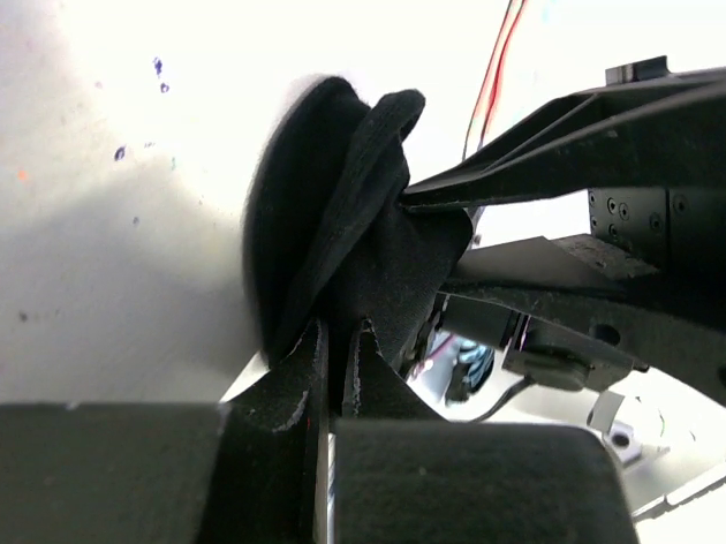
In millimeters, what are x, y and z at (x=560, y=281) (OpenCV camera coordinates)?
(60, 3, 137)

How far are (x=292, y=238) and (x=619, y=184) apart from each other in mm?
89

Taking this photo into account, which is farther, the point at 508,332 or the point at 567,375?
the point at 508,332

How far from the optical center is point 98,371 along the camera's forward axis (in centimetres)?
9.0

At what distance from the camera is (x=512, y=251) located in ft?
0.55

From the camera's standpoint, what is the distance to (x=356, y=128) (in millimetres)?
142

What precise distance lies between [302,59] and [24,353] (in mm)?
93

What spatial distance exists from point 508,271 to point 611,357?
0.627 ft

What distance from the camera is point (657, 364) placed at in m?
0.12

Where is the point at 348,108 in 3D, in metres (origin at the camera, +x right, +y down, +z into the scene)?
(-0.004, -0.051, 0.141)

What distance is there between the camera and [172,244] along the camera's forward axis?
9.8 cm

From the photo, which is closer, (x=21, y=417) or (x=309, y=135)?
(x=21, y=417)

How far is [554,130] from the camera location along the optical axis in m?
0.14

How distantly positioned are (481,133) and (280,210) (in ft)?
0.87

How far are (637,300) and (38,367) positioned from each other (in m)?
0.14

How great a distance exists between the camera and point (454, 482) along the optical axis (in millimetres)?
31

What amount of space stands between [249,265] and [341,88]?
62mm

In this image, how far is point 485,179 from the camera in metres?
0.14

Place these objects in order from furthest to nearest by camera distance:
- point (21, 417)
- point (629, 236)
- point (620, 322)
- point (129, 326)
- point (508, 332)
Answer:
point (508, 332) > point (629, 236) > point (620, 322) > point (129, 326) > point (21, 417)

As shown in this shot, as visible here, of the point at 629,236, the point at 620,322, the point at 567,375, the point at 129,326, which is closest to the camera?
the point at 129,326

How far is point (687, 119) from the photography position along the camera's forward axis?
3.61 inches

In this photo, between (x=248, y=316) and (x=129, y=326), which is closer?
(x=129, y=326)

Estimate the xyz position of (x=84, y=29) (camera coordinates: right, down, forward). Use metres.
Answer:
(-0.042, -0.036, 0.067)
